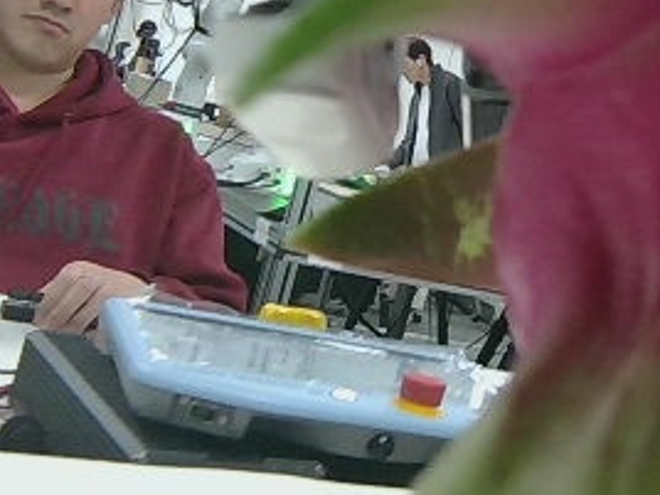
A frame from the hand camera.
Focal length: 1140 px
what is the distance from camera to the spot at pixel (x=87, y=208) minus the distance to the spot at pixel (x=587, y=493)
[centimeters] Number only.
131.8
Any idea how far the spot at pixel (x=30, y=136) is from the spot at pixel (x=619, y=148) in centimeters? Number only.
138.5
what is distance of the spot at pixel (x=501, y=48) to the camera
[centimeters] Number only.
9.8
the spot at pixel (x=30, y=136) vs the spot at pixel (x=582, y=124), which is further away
spot at pixel (x=30, y=136)
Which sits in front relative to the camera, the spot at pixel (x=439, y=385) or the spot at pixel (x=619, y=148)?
spot at pixel (x=619, y=148)
